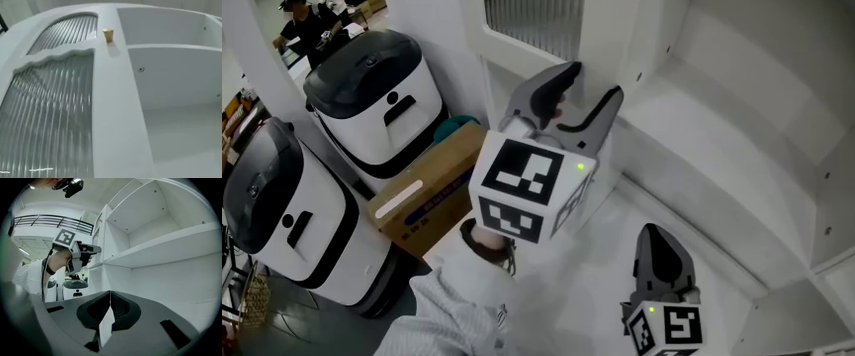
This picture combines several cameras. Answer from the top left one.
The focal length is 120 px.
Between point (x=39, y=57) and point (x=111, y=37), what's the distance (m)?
0.151 meters
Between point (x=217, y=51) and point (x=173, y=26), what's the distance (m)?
0.317 meters
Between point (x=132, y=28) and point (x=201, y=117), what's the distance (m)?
0.448 meters
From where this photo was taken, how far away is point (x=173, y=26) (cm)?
50.9 centimeters
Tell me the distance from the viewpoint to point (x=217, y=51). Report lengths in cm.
24.7 centimeters
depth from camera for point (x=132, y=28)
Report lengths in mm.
522 millimeters
